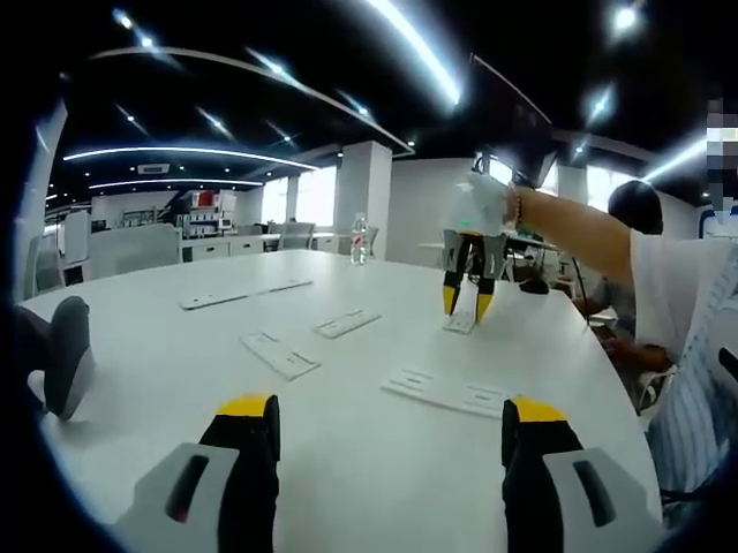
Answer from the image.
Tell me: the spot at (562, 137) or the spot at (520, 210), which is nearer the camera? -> the spot at (520, 210)
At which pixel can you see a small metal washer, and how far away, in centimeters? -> not in the image
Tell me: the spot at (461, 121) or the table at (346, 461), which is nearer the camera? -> the table at (346, 461)
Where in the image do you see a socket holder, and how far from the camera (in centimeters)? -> (446, 394), 18.4 cm
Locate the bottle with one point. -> (358, 243)
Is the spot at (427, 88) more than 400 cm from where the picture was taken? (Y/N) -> N
